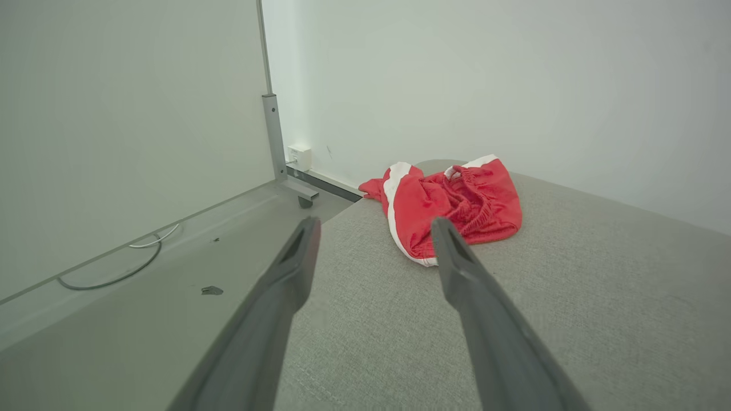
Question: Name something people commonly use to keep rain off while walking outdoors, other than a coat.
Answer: An umbrella

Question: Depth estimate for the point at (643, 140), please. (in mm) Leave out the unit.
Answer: 505

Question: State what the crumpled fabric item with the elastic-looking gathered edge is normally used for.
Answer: Being worn as clothing

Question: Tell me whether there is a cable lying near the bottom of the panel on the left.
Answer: Yes, there is a cable lying there.

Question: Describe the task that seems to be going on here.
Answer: Probably picking up or handling a piece of cloth

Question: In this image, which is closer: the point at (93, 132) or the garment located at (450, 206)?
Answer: garment located at (450, 206)

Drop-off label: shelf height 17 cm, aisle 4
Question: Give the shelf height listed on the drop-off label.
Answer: 17 cm

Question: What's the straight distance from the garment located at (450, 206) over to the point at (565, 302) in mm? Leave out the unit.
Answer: 142

